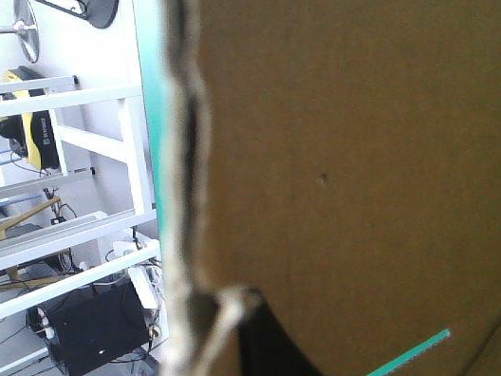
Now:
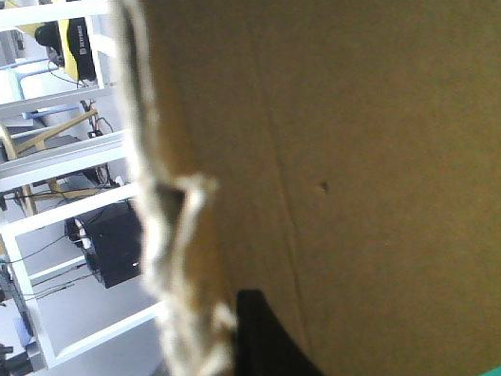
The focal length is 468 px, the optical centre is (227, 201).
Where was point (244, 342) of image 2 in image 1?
on the gripper
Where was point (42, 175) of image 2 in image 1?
[2, 265]
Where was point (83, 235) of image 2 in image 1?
[45, 325]
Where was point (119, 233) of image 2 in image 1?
[84, 319]
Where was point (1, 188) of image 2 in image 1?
out of view
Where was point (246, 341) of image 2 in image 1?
on the gripper
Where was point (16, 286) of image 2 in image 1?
out of view
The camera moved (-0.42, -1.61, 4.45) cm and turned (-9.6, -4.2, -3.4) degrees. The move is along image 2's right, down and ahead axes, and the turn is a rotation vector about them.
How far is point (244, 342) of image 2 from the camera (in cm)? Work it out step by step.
In image 1: it moves with the camera, so can't triangulate
Depth by eye ≈ 9.3 cm
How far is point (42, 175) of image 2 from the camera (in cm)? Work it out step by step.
In image 1: (2, 265)
Lens distortion: small
Without the rotation = (2, 265) rotated by (9.6, 4.2, 3.4) degrees = (43, 174)
Parallax in x = 43 - 42 = 1 px, too small to triangulate
Depth by eye ≈ 201.7 cm
